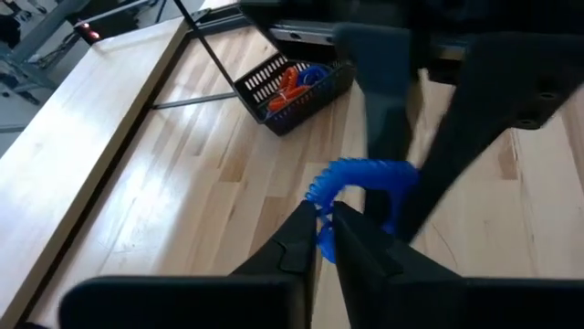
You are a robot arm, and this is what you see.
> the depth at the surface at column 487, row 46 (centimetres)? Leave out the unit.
8.3
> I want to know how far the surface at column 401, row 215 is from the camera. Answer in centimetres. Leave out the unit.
10.0
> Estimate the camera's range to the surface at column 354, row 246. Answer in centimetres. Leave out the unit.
7.4
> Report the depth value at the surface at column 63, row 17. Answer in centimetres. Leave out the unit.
261.2
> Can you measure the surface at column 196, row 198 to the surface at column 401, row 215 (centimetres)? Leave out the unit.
35.6
